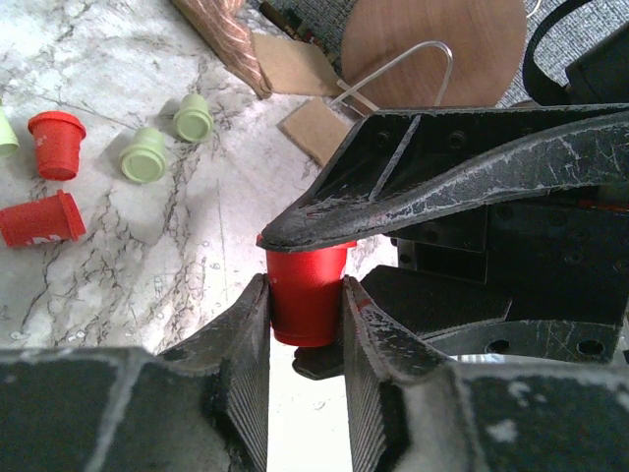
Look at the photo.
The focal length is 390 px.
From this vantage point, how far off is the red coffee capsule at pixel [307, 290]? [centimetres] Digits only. 12.9
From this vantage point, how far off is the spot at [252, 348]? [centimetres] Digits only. 9.6
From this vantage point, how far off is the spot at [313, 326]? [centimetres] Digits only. 13.2
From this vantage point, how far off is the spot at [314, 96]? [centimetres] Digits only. 54.1
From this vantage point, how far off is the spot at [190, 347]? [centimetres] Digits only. 8.1
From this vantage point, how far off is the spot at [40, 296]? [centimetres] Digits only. 24.8
